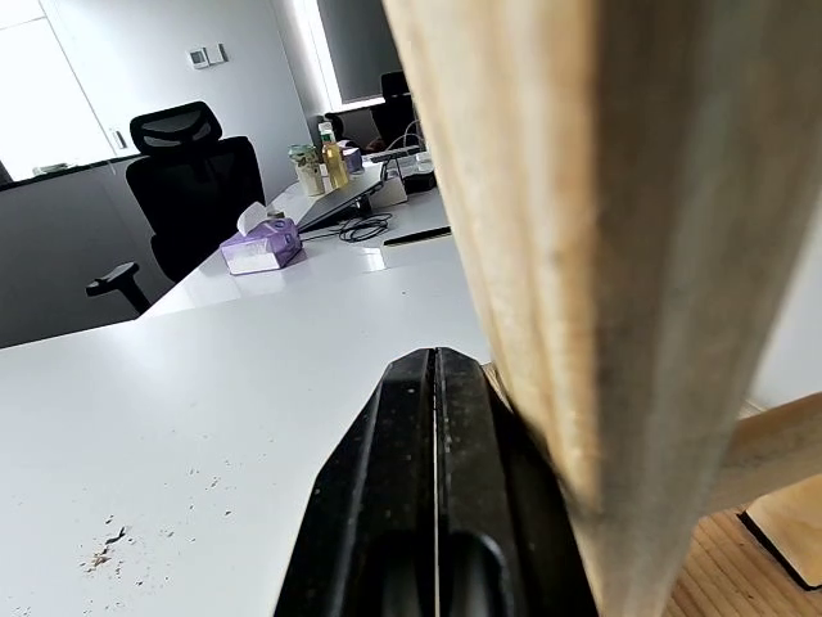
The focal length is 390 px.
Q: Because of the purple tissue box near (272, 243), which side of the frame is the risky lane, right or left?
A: left
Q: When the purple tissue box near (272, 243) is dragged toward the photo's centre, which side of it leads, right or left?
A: right
